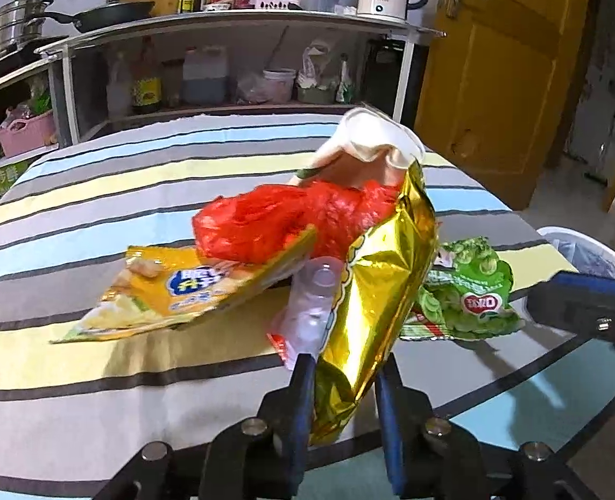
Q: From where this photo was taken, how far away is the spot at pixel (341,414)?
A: 100 millimetres
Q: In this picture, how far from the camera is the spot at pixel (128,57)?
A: 893 millimetres
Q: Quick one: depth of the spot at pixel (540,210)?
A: 1506 millimetres
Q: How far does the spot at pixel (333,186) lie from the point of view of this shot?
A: 161 millimetres
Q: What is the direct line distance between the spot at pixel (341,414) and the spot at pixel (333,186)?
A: 105 millimetres
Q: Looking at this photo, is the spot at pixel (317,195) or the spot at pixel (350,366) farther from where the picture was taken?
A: The spot at pixel (317,195)
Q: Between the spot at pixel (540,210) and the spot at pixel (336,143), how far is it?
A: 1855 millimetres
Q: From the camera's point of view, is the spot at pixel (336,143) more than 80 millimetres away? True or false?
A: True
